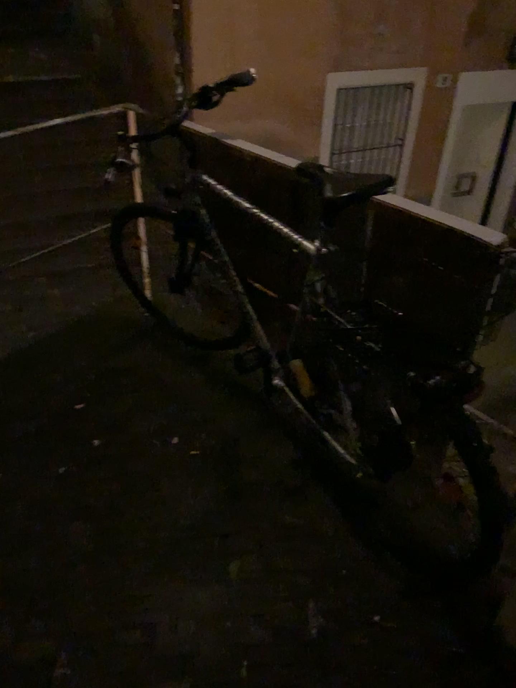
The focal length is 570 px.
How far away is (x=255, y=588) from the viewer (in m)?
1.54

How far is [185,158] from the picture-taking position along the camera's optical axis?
1783 millimetres

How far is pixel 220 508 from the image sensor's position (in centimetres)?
177

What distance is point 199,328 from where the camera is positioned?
2.44m

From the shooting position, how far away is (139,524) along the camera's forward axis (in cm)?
171

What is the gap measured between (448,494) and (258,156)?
1.17 metres

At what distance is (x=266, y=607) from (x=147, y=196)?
4.57ft

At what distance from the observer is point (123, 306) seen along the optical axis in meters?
2.73

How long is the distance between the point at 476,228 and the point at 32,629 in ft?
4.79

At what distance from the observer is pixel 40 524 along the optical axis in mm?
1693

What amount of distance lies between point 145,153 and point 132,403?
35.6 inches

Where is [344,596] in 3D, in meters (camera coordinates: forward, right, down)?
(1.53, 0.23, 0.70)

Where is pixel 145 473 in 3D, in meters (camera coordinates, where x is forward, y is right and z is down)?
(1.87, -0.37, 0.45)

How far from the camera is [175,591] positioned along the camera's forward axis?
152 cm

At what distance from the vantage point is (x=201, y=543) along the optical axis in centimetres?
166

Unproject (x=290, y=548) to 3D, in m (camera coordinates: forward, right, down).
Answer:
(1.65, 0.10, 0.61)
